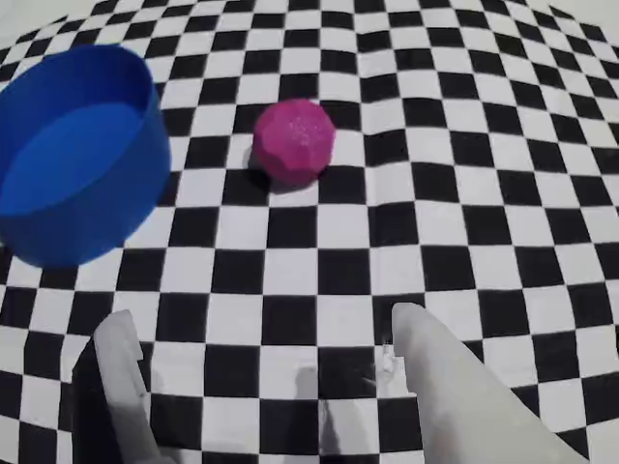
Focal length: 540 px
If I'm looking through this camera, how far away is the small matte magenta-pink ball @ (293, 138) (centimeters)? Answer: 19.6 centimeters.
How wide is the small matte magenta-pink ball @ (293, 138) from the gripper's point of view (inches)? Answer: 1.2 inches.
